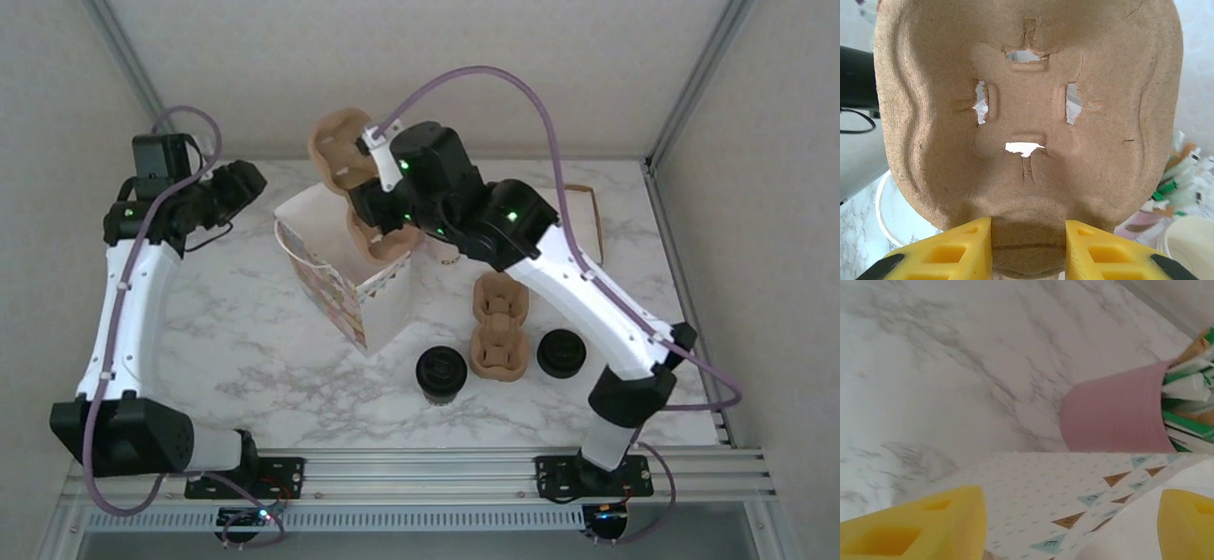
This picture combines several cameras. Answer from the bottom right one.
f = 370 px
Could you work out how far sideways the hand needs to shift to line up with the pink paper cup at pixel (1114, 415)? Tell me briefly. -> Should be 4.1 cm right.
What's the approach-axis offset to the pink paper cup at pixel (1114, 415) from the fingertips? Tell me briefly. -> Something like 26.1 cm.
